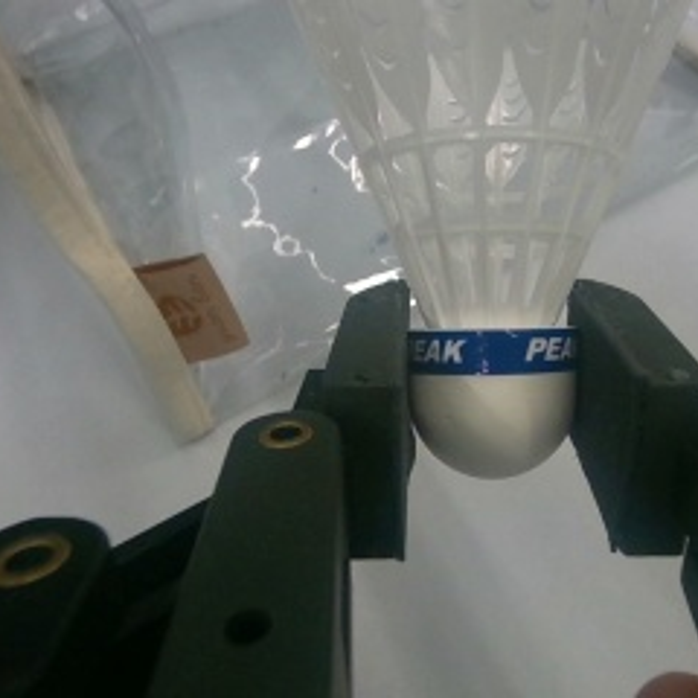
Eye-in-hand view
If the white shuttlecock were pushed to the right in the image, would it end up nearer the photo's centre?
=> No
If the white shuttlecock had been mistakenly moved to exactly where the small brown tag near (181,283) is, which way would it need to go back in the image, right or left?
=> Right
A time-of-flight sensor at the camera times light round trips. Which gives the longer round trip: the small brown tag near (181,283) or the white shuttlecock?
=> The small brown tag
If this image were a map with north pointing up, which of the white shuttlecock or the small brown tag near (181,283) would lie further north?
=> The white shuttlecock
